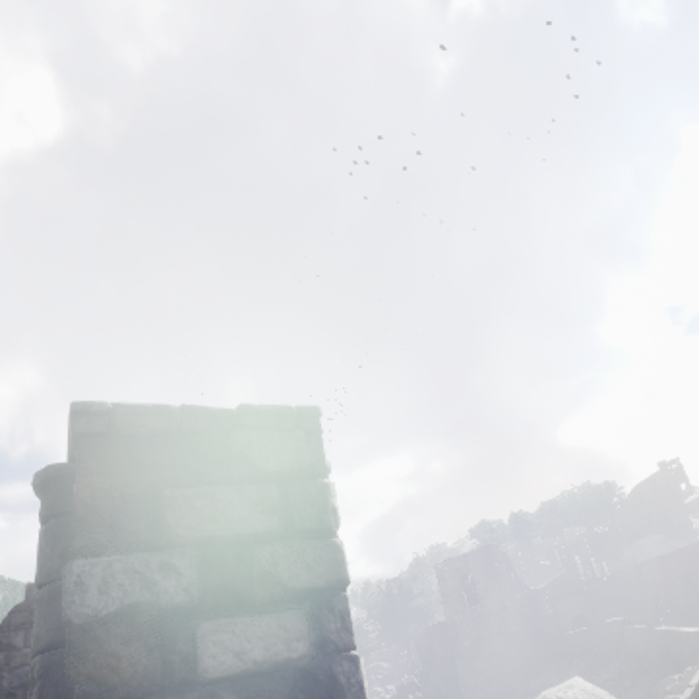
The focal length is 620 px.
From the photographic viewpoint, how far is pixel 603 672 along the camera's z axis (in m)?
38.4

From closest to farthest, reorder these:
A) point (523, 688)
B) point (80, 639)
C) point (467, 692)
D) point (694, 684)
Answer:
point (80, 639) → point (694, 684) → point (523, 688) → point (467, 692)

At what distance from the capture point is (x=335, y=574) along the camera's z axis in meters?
6.61

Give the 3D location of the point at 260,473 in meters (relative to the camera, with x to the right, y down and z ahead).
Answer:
(-0.91, 1.41, 6.93)

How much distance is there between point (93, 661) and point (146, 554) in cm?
95

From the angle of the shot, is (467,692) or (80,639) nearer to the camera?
(80,639)

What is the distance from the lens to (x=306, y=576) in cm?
649

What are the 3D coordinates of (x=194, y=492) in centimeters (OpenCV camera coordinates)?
(-151, 152, 658)

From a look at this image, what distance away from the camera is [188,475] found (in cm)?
673

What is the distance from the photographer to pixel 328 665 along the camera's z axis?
6.14 meters

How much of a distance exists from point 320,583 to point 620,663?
40.8m

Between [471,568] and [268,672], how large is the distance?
157ft

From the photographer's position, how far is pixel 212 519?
21.3ft

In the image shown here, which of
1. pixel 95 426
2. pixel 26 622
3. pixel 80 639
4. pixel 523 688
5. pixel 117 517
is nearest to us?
pixel 80 639

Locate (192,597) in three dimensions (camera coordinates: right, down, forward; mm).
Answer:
(-1423, 2385, 6028)

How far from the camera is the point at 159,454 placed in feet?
22.2

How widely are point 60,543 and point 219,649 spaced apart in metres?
2.00

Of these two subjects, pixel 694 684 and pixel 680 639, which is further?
pixel 680 639

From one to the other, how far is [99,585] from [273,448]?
6.98 feet

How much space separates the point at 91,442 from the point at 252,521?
174 centimetres

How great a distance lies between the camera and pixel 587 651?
42.3 metres

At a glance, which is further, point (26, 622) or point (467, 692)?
point (467, 692)

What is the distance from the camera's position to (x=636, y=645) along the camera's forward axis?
37259 mm
